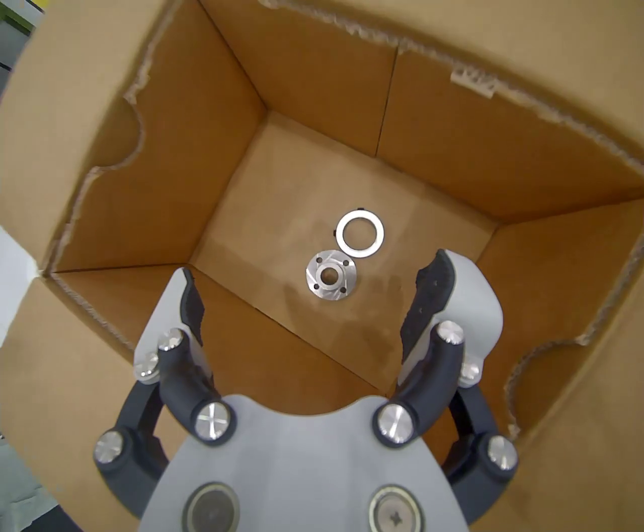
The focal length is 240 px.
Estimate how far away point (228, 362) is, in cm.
18.3
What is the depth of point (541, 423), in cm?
10.2
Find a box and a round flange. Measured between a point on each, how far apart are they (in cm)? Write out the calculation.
Box: at (215, 137), depth ≈ 23.9 cm
Round flange: at (332, 274), depth ≈ 27.1 cm
Gap across the image ≈ 18.4 cm
Depth gap = 27.1 - 23.9 = 3.2 cm
Distance = sqrt(gap across the image^2 + depth gap^2) = sqrt(18.4^2 + 3.2^2) = 18.7 cm
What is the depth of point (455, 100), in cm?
12.6
